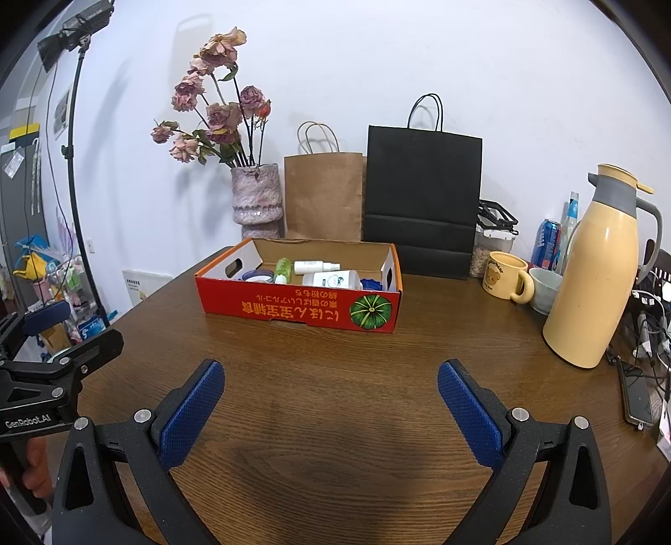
- Find the depth of pixel x=115, y=332.
- 11.2 cm.
- Does pixel x=466, y=84 or pixel x=381, y=430 sit farther from the camera?
- Pixel x=466, y=84.
- Estimate how far from the lens pixel x=523, y=273 is.
- 40.3 cm.
- Depth of pixel x=291, y=304 from the viewer?
- 36.3 cm.
- Pixel x=115, y=332 to pixel x=523, y=273, how far?
- 58.5 cm.
- From the camera's viewpoint, is pixel x=521, y=375 closer in than pixel x=211, y=484? True or false?
- False.
